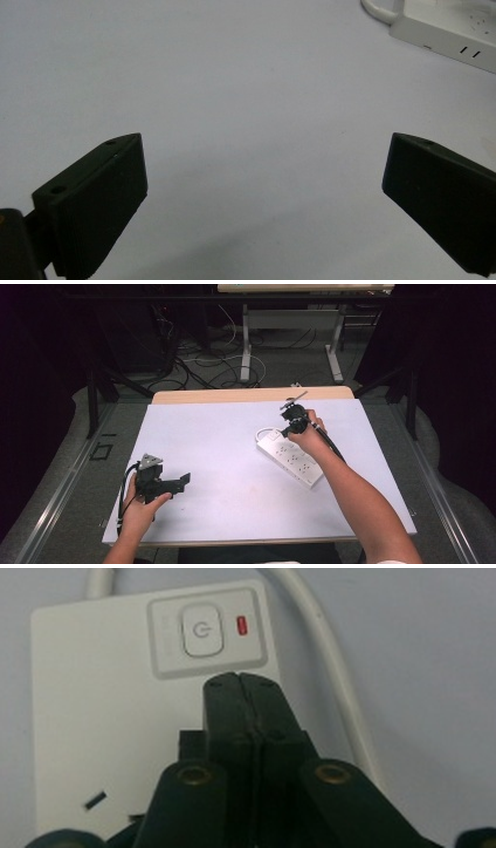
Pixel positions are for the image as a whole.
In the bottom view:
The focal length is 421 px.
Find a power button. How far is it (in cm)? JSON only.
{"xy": [201, 632], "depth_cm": 14.1}
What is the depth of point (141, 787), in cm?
13.3
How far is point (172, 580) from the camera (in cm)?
17.5
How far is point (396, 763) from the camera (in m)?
0.15
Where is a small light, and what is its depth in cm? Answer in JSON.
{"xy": [240, 626], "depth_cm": 14.1}
